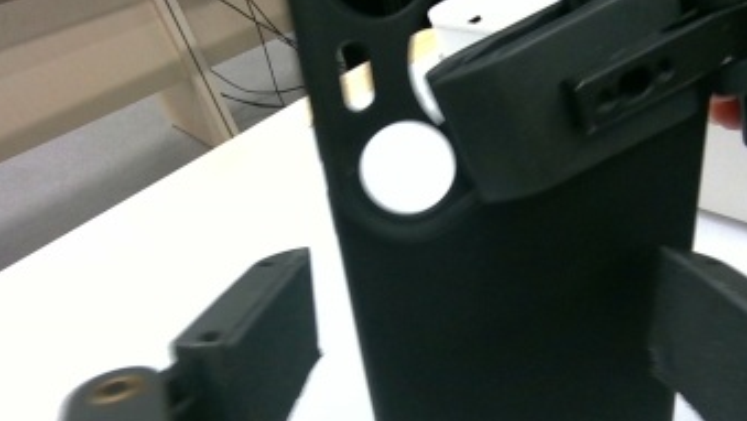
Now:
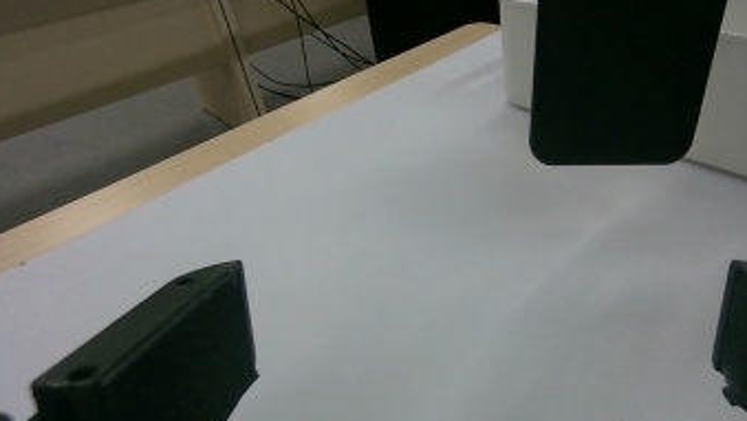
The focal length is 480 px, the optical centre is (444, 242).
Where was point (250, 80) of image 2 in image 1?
[214, 93]
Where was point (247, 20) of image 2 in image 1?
[205, 31]
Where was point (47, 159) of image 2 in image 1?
[13, 192]
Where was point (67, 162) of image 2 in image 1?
[34, 193]
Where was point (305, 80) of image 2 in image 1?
[272, 87]
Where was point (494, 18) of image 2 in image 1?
hidden
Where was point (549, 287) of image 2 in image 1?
hidden
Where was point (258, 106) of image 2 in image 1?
[226, 119]
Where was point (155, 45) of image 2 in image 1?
[108, 66]
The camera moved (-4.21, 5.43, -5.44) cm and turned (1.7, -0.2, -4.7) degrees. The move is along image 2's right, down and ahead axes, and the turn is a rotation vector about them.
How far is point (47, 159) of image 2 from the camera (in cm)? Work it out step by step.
Same point in image 1: (13, 192)
Lens distortion: small
Corrected for the turn = (13, 192) rotated by (-1.7, 0.2, 4.7) degrees = (23, 172)
Parallax in x = 23 − 47 = -24 px
Pixels from centre = 23 − 444 = -421 px
Depth = (focal length × move right − pixels from centre × move ahead) ÷ parallax = (480 × (-4.21) − (-421) × (-5.44)) ÷ (-24) = (-2020.8 − 2290.24) ÷ (-24) = -4311.04 ÷ (-24) = 179.6 cm
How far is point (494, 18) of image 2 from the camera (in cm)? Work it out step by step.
Same point in image 1: hidden, so can't triangulate
Depth ≈ 133.3 cm
